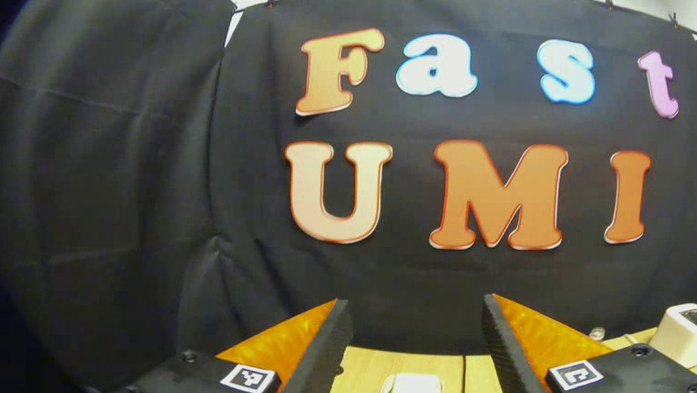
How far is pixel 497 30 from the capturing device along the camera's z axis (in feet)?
1.866

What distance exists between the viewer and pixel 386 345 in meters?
0.761

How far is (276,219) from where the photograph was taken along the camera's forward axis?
84.9 cm

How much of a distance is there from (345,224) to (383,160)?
0.216 metres

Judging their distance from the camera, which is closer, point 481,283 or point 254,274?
point 481,283

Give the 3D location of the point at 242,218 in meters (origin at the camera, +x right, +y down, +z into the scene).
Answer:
(-0.334, 0.081, 0.877)

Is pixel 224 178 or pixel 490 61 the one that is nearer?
pixel 490 61

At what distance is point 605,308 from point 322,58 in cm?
114.4

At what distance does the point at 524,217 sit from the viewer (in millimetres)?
594

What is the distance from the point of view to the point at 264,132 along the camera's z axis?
32.13 inches

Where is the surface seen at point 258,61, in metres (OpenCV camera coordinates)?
(-0.304, -0.457, 0.799)

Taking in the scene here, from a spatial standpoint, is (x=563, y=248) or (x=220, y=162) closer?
(x=563, y=248)

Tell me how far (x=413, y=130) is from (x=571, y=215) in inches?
18.24

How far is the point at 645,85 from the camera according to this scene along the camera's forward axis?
0.430m

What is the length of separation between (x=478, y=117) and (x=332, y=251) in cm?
53.3

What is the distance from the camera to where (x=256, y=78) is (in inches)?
31.71

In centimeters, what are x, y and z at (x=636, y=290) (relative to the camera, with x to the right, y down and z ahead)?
(77.2, 34.7, 48.2)

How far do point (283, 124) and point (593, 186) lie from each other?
845mm

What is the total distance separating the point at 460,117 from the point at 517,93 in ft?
0.532

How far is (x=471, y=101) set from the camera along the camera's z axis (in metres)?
0.617

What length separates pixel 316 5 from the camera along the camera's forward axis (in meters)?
0.722
